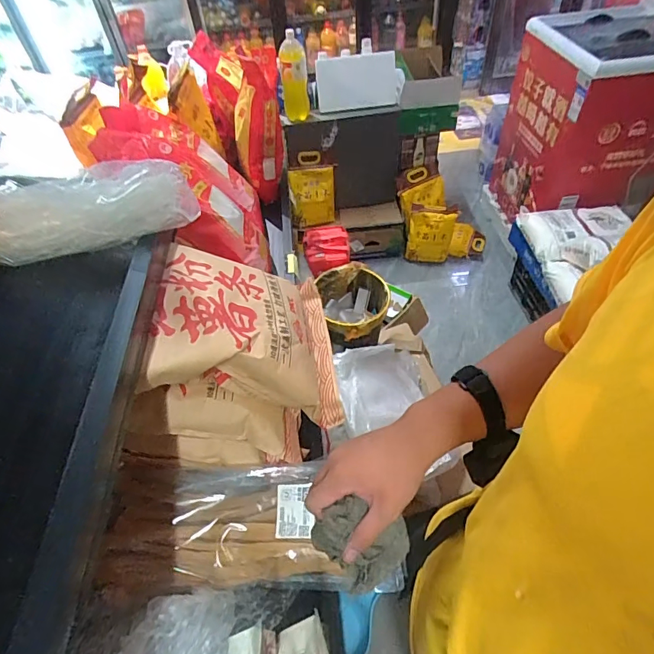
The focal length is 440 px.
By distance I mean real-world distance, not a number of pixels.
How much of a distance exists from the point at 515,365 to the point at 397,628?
78.0 centimetres

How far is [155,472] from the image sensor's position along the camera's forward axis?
706 mm

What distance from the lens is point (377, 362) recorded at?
4.059 feet

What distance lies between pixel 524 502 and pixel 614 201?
1924mm

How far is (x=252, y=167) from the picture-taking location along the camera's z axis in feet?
4.471

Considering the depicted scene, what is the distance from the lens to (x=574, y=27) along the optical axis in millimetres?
1497

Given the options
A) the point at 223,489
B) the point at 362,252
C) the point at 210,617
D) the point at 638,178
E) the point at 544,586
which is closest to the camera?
the point at 544,586

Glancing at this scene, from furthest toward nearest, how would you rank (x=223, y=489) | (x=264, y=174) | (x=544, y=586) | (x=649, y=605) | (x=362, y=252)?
(x=362, y=252), (x=264, y=174), (x=223, y=489), (x=544, y=586), (x=649, y=605)

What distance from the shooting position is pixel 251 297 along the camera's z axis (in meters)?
0.729

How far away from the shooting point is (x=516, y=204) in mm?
2076

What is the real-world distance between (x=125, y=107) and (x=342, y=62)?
86.4cm

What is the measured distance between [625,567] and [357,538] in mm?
244

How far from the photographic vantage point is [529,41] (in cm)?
167.0

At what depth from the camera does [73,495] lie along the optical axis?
64.4cm

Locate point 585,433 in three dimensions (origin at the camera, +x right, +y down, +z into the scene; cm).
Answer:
(13.0, 5.3, 21.9)

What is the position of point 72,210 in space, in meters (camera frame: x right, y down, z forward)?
(-0.350, -0.160, 0.599)

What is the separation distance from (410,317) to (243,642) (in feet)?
3.725

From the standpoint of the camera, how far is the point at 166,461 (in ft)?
2.350

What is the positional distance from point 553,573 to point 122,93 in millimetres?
1394

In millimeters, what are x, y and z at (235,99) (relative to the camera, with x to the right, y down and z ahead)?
(-294, -732, 1403)

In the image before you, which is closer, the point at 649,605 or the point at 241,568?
the point at 649,605

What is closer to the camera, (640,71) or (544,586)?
(544,586)
